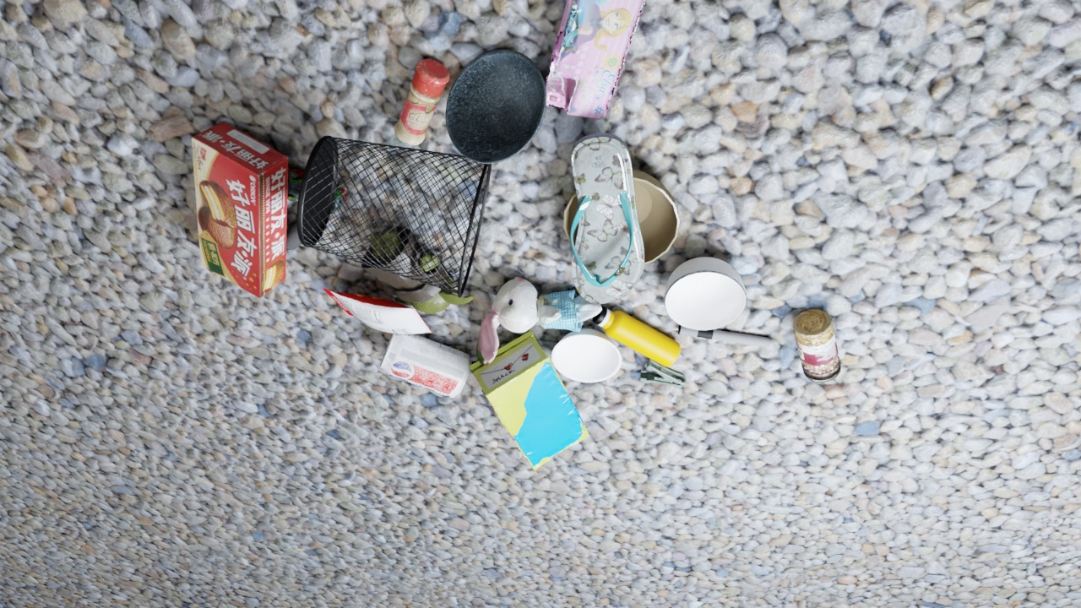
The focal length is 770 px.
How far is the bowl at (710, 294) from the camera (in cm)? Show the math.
Edges: (665, 295), (745, 295)
True span ≈ 11.5 cm
Apparent span = 745 - 665 = 80 px
Depth = focal length × true span / apparent span = 770 × 11.5 / 80 = 110.7 cm
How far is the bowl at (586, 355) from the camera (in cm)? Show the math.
Edges: (550, 356), (621, 356)
True span ≈ 11.4 cm
Apparent span = 621 - 550 = 71 px
Depth = focal length × true span / apparent span = 770 × 11.4 / 71 = 123.6 cm
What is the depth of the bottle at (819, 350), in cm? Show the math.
Edges: (808, 309), (826, 382)
True span ≈ 11.3 cm
Apparent span = √((826 - 808)² + (382 - 309)²) = 75 px
Depth = focal length × true span / apparent span = 770 × 11.3 / 75 = 116.0 cm
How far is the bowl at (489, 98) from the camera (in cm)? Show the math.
Edges: (495, 49), (495, 162)
True span ≈ 13.7 cm
Apparent span = 162 - 49 = 113 px
Depth = focal length × true span / apparent span = 770 × 13.7 / 113 = 93.4 cm
